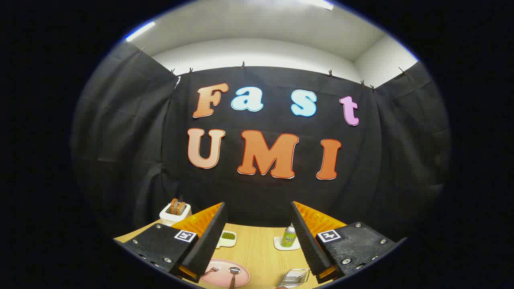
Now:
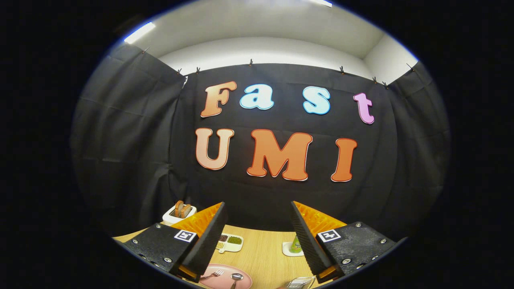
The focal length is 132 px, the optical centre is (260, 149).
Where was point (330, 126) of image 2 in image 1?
[316, 128]
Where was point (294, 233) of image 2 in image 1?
[284, 229]
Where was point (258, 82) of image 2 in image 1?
[249, 85]
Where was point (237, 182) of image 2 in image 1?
[228, 180]
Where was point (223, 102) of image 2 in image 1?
[215, 103]
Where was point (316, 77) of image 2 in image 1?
[305, 80]
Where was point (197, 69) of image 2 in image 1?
[190, 69]
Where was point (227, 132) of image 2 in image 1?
[218, 133]
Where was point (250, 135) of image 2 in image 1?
[241, 135]
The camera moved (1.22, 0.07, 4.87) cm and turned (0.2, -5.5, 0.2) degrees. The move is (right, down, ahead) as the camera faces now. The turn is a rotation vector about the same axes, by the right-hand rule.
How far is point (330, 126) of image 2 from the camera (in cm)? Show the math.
Same point in image 1: (316, 128)
Lens distortion: too large to triangulate
Estimated depth ≈ 70.5 cm
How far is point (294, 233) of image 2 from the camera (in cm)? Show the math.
Same point in image 1: (284, 229)
Lens distortion: too large to triangulate
Estimated depth ≈ 60.5 cm
